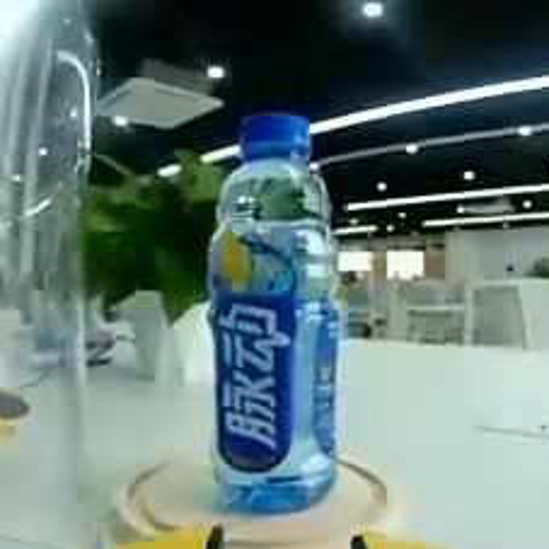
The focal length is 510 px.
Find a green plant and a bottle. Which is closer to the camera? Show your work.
Green plant: pixel (151, 223), depth ~ 61.2 cm
Bottle: pixel (274, 245), depth ~ 24.2 cm
Comparison: 24.2 < 61.2
Closer to the camera: bottle
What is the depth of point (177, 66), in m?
3.616
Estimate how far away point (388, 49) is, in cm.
333.8
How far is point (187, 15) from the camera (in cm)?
301.1
